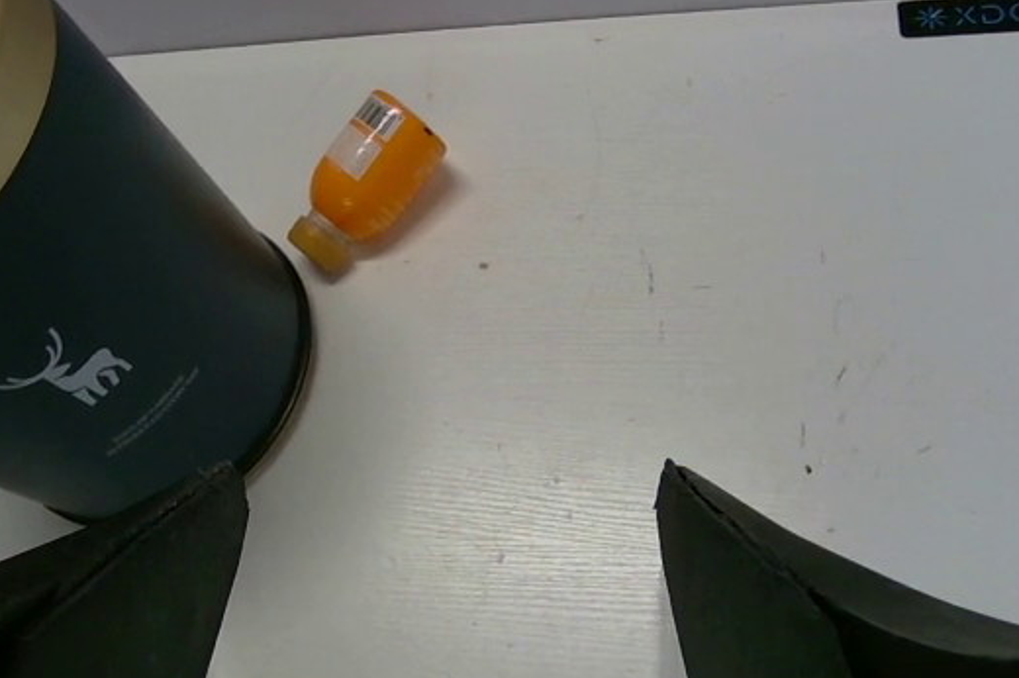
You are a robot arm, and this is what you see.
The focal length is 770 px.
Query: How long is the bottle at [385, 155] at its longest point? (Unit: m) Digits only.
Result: 0.119
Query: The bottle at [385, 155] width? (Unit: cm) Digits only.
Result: 6.2
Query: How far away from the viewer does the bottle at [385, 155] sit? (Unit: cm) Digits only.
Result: 49.8
